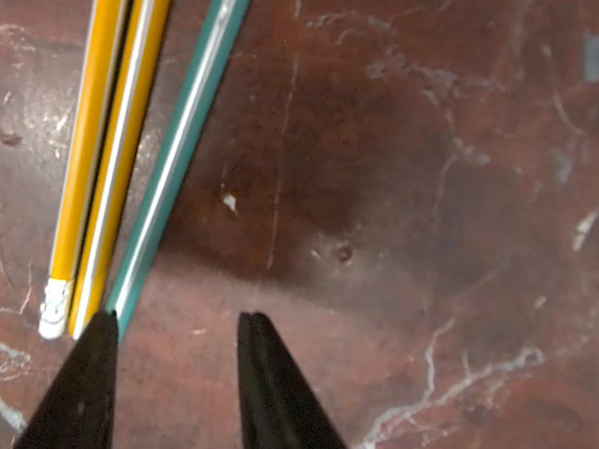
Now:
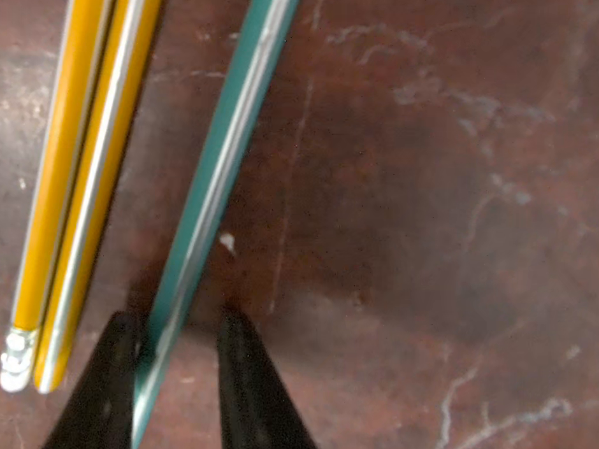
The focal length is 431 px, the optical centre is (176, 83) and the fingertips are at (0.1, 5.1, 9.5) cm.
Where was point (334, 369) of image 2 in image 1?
[327, 320]
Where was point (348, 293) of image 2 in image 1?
[336, 249]
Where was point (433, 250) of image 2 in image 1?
[407, 208]
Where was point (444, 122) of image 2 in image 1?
[410, 93]
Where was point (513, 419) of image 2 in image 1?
[491, 368]
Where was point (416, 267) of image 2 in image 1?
[394, 223]
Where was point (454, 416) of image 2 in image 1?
[437, 365]
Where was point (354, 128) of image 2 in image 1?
[333, 99]
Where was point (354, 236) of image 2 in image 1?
[338, 196]
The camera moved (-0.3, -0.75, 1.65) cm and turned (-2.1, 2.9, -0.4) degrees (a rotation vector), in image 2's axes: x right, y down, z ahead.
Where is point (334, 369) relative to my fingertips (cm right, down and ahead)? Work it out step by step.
In image 1: (327, 320)
Lens distortion: small
Corrected for the turn = (327, 320) rotated by (2.1, -2.9, 0.4) degrees = (299, 297)
Disparity in y = 297 − 369 = -72 px
Pixels from centre = 297 − 83 = 214 px
Depth = (focal length × move down − pixels from centre × move ahead) ÷ disparity = (431 × (-0.75) − 214 × 1.65) ÷ (-72) = (-323.25 − 353.1) ÷ (-72) = -676.35 ÷ (-72) = 9.4 cm
Right of the camera ≈ 3.5 cm
Down from the camera ≈ 5.8 cm
Offset = (right, down, depth) − fingertips = (3.5, 5.8, 9.4) − (0.1, 5.1, 9.5) = (3.4, 0.7, -0.1) cm
Between the fingers? maybe
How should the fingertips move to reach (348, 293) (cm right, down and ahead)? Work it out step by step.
In image 1: (336, 249)
Lens distortion: small
Corrected for the turn = (336, 249) rotated by (2.1, -2.9, 0.4) degrees = (309, 229)
Disparity in y = 229 − 293 = -64 px
Pixels from centre = 229 − 83 = 146 px
Depth = (focal length × move down − pixels from centre × move ahead) ÷ disparity = (431 × (-0.75) − 146 × 1.65) ÷ (-64) = (-323.25 − 240.9) ÷ (-64) = -564.15 ÷ (-64) = 8.8 cm
Right of the camera ≈ 3.5 cm
Down from the camera ≈ 4.0 cm
Offset = (right, down, depth) − fingertips = (3.5, 4.0, 8.8) − (0.1, 5.1, 9.5) = (3.4, -1.1, -0.7) cm
Between the fingers? maybe
